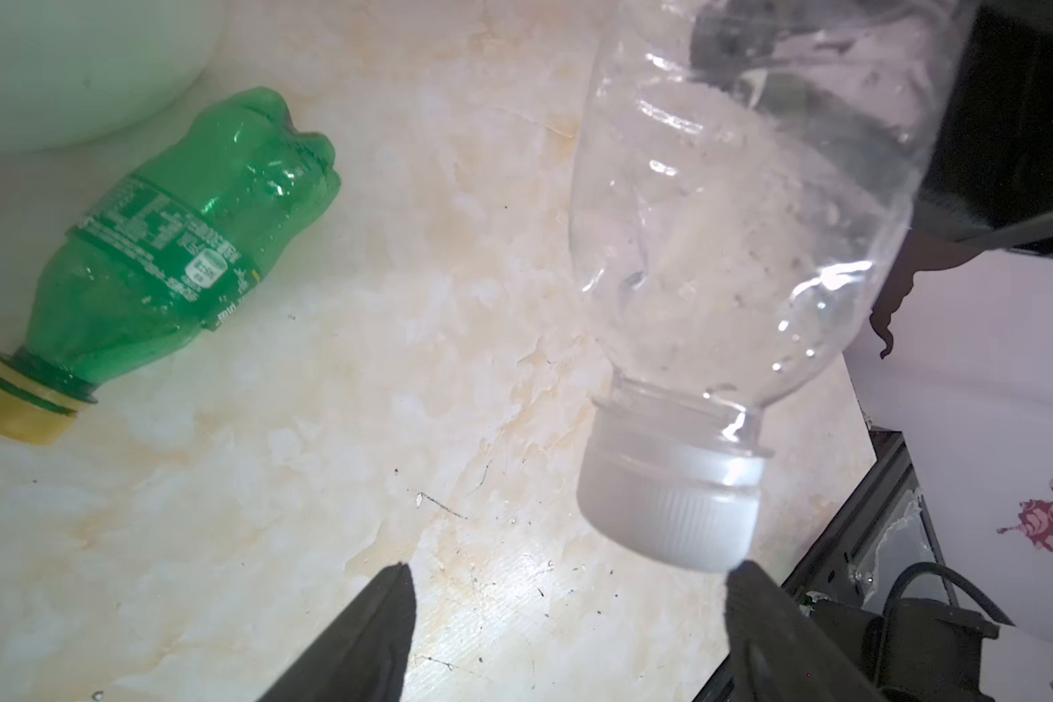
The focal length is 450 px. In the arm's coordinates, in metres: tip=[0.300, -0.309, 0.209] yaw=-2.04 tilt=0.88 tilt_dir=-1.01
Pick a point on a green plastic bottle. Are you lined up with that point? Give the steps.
Green plastic bottle: pixel (186, 251)
Where the gripper would land if it went straight down: (377, 511)
Gap right in the picture: about -0.094 m
Gap up in the picture: about 0.103 m
Picture right, in the arm's axes = (cos(yaw), sin(yaw)) = (cos(-2.04), sin(-2.04)) = (-0.452, -0.892)
Picture up, in the arm's axes = (-sin(yaw), cos(yaw)) = (0.892, -0.452)
Move = gap right * picture right + gap up * picture up = -0.094 * (-0.452, -0.892) + 0.103 * (0.892, -0.452) = (0.134, 0.037) m
New position = tip + move = (0.300, -0.309) + (0.134, 0.037) = (0.434, -0.272) m
Length of the move = sqrt(0.134^2 + 0.037^2) = 0.139 m
Lined up (within 0.02 m)? 0.139 >= 0.02, so no
